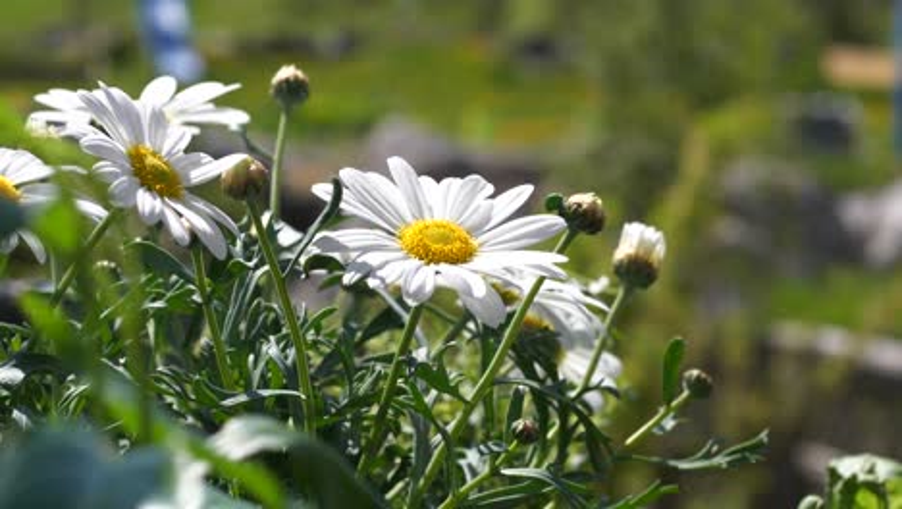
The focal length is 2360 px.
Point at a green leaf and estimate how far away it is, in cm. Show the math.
Location: (716, 455)
Endpoints: (631, 457), (766, 444)
Size in pixels = sqrt((766 - 631)^2 + (457 - 444)^2) = 136 px
Physical size: about 3.1 cm
Depth = focal length * physical size / size in pixels = 2360 * 3.1 / 136 = 53.8 cm
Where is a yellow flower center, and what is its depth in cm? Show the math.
Location: (438, 241)
Endpoints: (397, 236), (477, 247)
Size in pixels = sqrt((477 - 397)^2 + (247 - 236)^2) = 81 px
Physical size: about 1.7 cm
Depth = focal length * physical size / size in pixels = 2360 * 1.7 / 81 = 49.5 cm
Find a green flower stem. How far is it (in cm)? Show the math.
Location: (288, 319)
Endpoints: (251, 199), (315, 432)
Size in pixels = sqrt((315 - 251)^2 + (432 - 199)^2) = 242 px
Physical size: about 4.8 cm
Depth = focal length * physical size / size in pixels = 2360 * 4.8 / 242 = 46.8 cm
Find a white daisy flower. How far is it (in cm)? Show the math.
Location: (438, 236)
Endpoints: (315, 193), (565, 259)
Size in pixels = sqrt((565 - 315)^2 + (259 - 193)^2) = 259 px
Physical size: about 5.7 cm
Depth = focal length * physical size / size in pixels = 2360 * 5.7 / 259 = 51.9 cm
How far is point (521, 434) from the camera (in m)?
0.509
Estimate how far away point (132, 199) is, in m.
0.480
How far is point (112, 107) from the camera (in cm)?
50.7
